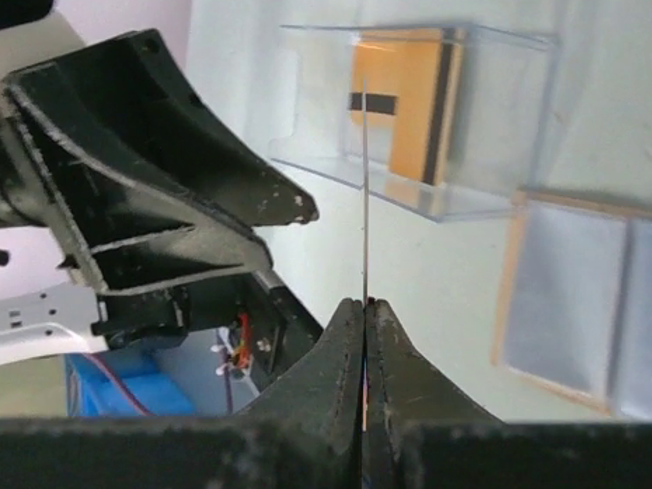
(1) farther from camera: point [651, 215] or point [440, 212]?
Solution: point [440, 212]
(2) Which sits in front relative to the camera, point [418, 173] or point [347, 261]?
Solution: point [418, 173]
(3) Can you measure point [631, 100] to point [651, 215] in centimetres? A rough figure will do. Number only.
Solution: 5
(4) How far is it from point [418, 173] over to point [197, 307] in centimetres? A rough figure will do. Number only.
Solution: 31
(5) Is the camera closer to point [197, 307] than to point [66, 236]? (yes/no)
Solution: No
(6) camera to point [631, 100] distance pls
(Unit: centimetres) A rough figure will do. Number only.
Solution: 27
